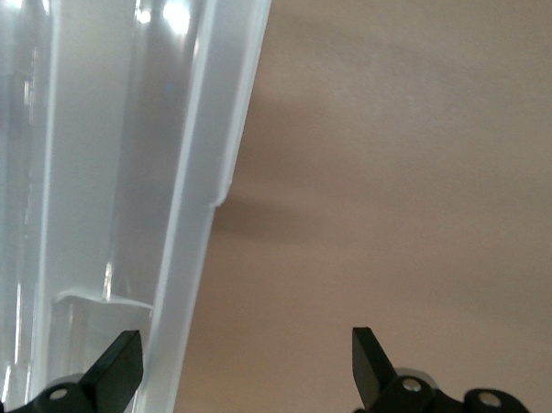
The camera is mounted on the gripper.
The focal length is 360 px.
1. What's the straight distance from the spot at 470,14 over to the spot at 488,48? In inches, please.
1.1 inches.
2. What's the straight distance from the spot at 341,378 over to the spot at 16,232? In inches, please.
13.0 inches.
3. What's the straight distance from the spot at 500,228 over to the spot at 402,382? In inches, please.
9.7 inches.
